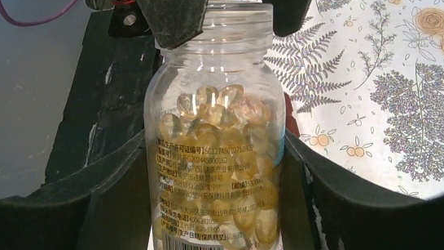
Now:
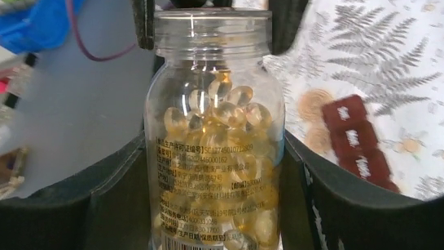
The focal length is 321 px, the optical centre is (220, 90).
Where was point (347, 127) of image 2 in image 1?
hidden
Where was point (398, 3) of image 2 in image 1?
[325, 15]
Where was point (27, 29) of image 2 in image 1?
out of view
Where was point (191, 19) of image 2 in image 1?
moved
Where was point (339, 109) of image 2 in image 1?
hidden
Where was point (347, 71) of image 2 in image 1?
[278, 70]
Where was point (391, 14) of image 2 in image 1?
[319, 24]
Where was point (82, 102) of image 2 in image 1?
out of view
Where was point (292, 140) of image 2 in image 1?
on the gripper
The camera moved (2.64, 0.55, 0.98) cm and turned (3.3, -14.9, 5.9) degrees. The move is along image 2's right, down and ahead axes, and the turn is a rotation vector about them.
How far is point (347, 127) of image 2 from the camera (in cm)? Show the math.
Same point in image 1: hidden, so can't triangulate
Estimated depth ≈ 29.3 cm
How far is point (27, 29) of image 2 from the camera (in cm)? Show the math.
Same point in image 1: out of view, so can't triangulate
Estimated depth ≈ 66.9 cm
